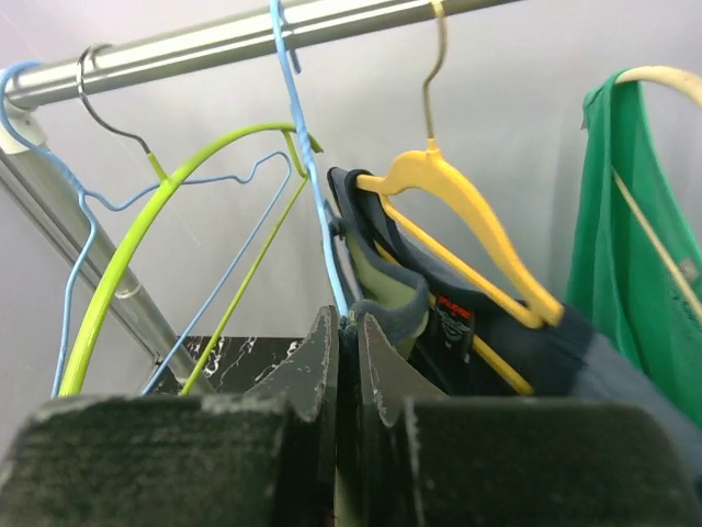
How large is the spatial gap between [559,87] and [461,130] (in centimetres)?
10.2

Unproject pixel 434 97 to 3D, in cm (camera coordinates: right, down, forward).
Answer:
(8.3, -17.8, 44.5)

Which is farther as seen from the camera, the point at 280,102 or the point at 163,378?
the point at 163,378

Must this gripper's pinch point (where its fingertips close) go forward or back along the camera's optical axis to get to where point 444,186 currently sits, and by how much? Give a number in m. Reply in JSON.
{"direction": "forward", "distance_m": 0.071}

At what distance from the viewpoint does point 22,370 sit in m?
0.638

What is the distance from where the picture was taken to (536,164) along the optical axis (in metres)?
0.476

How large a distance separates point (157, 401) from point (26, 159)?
1.042 feet

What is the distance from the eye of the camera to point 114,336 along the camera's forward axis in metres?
0.797

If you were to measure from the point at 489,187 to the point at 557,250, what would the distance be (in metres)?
0.135

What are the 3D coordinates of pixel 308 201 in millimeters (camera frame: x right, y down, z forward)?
(-62, -88, 571)

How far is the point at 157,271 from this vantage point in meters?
0.736

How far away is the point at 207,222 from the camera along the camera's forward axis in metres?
0.629

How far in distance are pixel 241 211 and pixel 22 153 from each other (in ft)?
1.100

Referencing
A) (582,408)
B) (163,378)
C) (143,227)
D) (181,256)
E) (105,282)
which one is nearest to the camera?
(582,408)

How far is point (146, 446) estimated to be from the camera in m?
0.032

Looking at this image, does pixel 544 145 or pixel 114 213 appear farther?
pixel 114 213

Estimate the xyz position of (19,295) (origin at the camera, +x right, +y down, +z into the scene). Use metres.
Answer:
(-0.503, 0.041, 0.635)

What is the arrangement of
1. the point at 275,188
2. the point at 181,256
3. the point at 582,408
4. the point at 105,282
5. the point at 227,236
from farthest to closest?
the point at 181,256
the point at 227,236
the point at 275,188
the point at 105,282
the point at 582,408

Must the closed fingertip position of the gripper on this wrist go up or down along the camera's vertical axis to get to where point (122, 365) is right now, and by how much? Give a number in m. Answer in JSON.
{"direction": "down", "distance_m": 0.165}

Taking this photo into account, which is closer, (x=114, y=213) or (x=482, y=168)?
(x=482, y=168)

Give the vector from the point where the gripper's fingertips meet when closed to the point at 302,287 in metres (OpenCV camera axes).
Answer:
(-0.084, 0.011, 0.544)

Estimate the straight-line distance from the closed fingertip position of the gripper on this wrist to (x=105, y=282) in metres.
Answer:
0.158

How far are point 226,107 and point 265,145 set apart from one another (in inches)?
2.40

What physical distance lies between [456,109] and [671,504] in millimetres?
466

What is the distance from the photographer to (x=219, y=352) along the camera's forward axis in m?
0.804

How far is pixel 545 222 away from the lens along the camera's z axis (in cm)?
52.7

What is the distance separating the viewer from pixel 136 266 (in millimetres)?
736
